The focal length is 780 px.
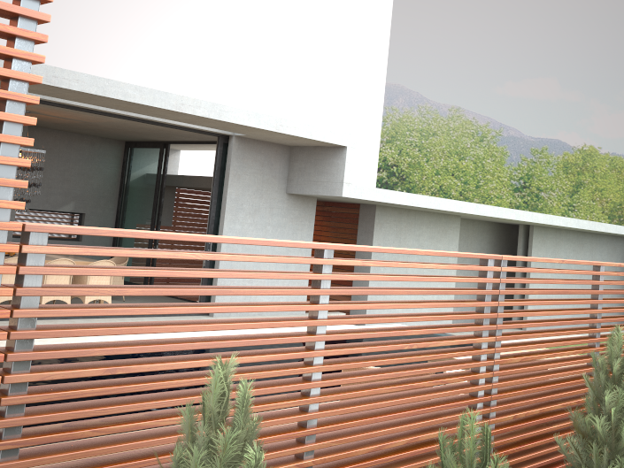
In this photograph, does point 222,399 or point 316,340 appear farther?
point 316,340

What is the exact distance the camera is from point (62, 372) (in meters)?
3.40

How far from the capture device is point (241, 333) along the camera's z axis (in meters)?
12.7

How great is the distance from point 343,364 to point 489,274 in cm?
164

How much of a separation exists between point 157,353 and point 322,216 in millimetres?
8900

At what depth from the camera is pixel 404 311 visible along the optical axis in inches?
716

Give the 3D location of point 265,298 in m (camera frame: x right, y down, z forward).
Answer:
(-0.86, 1.21, 15.12)

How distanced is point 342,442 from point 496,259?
1.99 metres

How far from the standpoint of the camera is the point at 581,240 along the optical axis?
24336 millimetres

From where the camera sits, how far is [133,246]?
57.8ft

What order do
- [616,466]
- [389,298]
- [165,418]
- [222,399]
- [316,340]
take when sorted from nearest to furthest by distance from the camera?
1. [222,399]
2. [165,418]
3. [316,340]
4. [616,466]
5. [389,298]

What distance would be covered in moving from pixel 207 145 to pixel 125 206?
98.8 inches

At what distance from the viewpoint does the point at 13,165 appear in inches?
126

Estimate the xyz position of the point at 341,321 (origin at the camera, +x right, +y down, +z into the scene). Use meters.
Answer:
(0.17, 0.50, 4.60)

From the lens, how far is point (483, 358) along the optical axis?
578 cm

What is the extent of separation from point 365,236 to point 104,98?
7866 millimetres

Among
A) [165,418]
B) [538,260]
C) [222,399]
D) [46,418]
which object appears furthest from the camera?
[538,260]

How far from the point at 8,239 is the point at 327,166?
21.2 feet

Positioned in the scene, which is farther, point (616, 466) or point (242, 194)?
point (242, 194)

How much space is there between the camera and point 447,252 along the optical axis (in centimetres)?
531

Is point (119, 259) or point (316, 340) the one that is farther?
point (119, 259)

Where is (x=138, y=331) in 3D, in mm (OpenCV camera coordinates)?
(-777, 431, 3645)

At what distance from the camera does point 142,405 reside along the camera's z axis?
3700 mm
